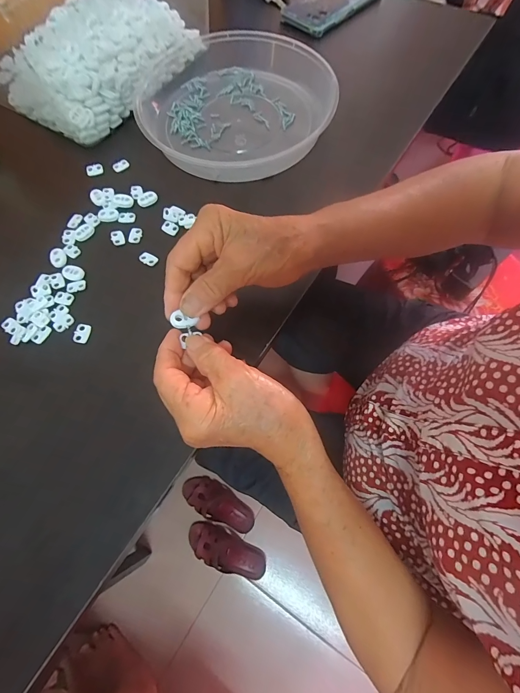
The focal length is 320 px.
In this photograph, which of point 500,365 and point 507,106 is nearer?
point 500,365

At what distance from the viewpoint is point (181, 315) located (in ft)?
0.808

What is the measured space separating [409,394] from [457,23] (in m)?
0.602

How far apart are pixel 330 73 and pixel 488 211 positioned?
268 millimetres

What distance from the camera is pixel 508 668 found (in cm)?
16.5

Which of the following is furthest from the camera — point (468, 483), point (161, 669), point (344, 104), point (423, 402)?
point (161, 669)

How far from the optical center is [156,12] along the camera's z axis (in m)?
0.447

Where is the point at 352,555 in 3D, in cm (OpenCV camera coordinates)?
(6.5, 14.7, 22.4)

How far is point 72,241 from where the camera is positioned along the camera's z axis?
347mm

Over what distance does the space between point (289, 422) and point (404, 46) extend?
705 millimetres

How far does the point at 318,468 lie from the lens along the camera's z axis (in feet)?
0.715

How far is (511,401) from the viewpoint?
0.684 ft

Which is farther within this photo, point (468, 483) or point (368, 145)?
point (368, 145)

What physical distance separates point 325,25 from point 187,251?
48.7 centimetres

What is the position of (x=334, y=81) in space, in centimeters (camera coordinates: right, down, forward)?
(8.9, -31.6, 38.2)

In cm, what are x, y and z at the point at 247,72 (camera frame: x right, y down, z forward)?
(-1.7, -37.4, 43.8)

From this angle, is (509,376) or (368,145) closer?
(509,376)

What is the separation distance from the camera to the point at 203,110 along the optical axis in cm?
41.9

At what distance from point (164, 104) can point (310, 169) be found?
21.2 cm

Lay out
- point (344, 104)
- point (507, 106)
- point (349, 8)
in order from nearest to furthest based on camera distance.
point (344, 104), point (349, 8), point (507, 106)

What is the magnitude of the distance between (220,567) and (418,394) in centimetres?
80.2

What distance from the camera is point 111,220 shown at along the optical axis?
1.169 ft

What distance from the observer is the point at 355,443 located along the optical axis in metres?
0.358
